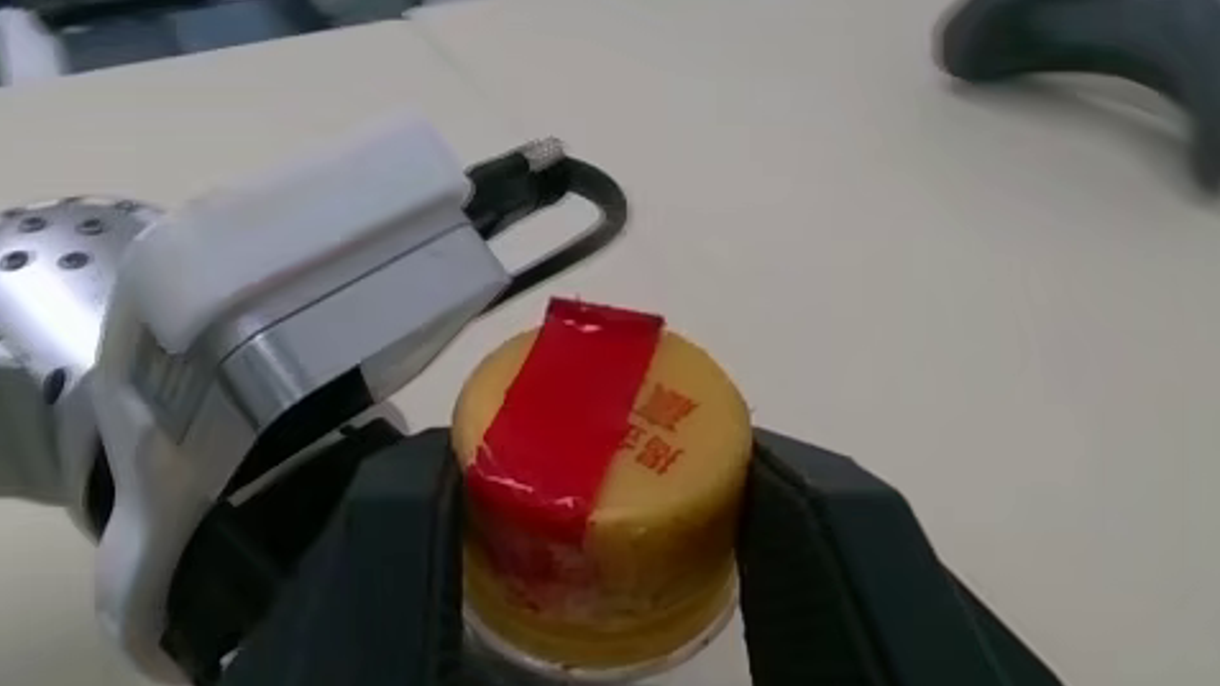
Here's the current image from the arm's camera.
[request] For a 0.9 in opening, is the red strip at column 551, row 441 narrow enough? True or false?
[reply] true
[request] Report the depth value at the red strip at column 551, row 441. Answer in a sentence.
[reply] The distance from the camera to the red strip at column 551, row 441 is 4 in.
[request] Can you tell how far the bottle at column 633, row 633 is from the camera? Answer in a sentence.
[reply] The camera's distance to the bottle at column 633, row 633 comes out to 4 in.
